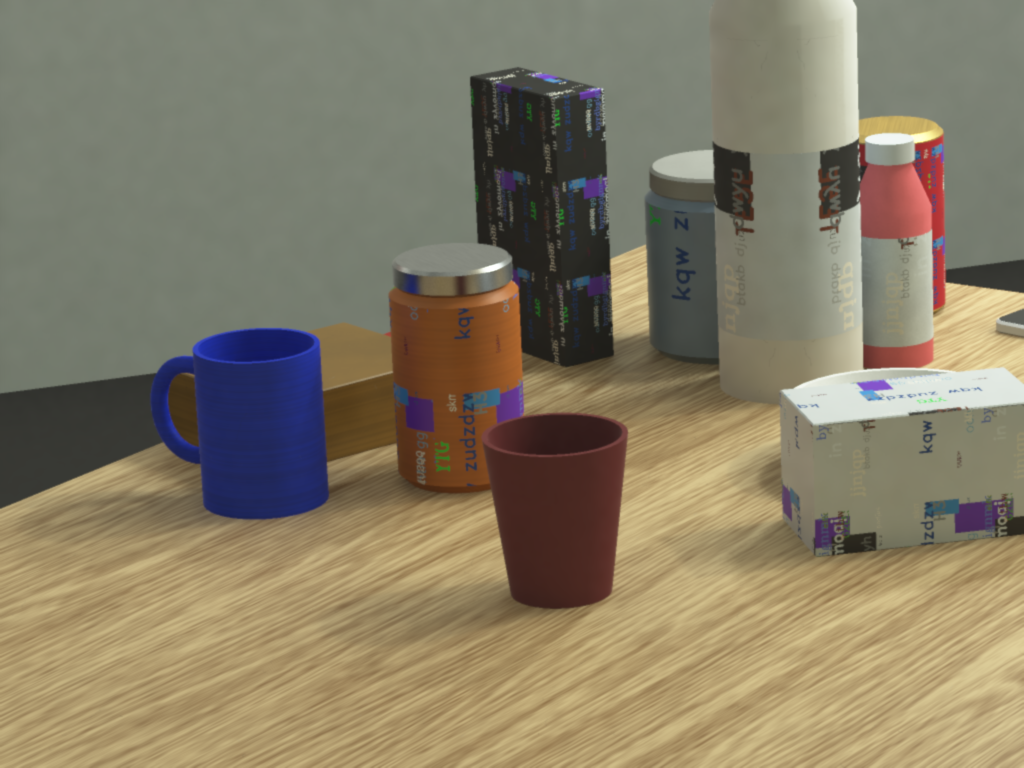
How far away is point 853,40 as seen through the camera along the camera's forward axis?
2390 mm

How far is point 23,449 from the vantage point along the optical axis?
17.634 feet

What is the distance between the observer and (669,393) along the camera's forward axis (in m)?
2.459

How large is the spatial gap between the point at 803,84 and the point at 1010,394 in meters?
0.287

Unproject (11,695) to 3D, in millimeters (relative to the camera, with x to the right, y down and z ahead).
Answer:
(-250, 156, 2010)

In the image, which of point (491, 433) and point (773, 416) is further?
point (773, 416)

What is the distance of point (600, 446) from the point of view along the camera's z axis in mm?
2124

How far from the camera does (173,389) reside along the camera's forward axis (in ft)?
7.876

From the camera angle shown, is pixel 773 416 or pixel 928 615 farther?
pixel 773 416

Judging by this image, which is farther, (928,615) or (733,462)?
(733,462)

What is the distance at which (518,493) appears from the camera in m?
2.076

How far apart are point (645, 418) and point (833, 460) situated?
0.284 metres

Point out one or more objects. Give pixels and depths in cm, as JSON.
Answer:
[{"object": "jar", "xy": [453, 361], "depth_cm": 226.1}]

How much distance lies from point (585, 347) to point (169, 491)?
1.092ft

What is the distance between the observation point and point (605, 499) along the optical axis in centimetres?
208.3

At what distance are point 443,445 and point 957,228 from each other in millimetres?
3832

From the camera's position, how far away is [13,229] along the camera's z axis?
5.578 meters

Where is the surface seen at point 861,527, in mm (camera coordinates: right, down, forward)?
(187, 77, 2157)
